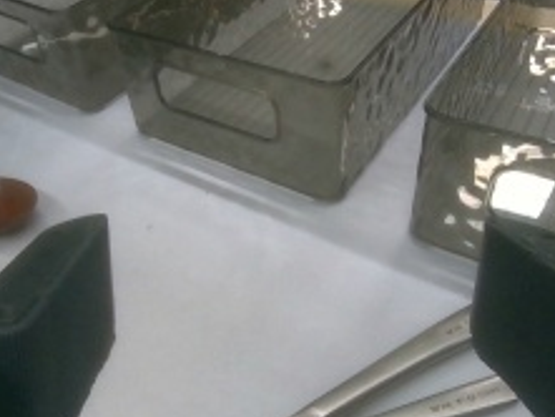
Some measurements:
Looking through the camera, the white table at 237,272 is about 27.2cm away.
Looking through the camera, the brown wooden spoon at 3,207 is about 28.9cm away.
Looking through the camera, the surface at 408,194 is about 30.7cm away.
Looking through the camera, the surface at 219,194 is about 31.3cm away.
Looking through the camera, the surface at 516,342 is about 9.0cm away.
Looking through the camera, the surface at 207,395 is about 22.6cm away.
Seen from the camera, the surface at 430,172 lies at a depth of 25.0cm.
